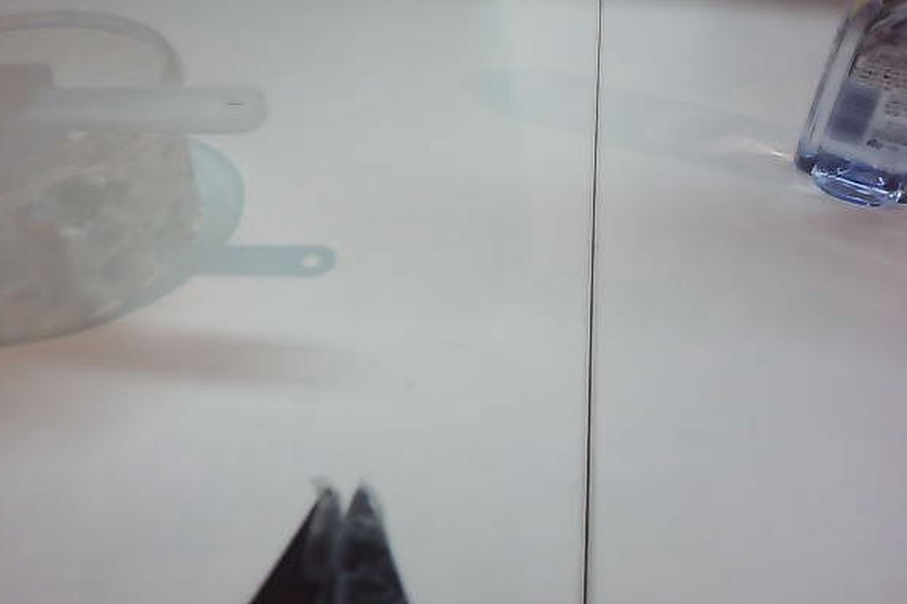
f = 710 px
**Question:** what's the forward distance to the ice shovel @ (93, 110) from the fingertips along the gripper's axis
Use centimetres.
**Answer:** 18.8 cm

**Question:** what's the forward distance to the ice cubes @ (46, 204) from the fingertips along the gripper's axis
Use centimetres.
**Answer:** 15.7 cm

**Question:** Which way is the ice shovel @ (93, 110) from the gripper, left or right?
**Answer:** left

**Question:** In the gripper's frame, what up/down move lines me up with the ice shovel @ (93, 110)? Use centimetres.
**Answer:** 2.3 cm down

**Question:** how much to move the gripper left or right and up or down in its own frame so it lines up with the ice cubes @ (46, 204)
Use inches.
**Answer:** 4.9 in left; 1.8 in down

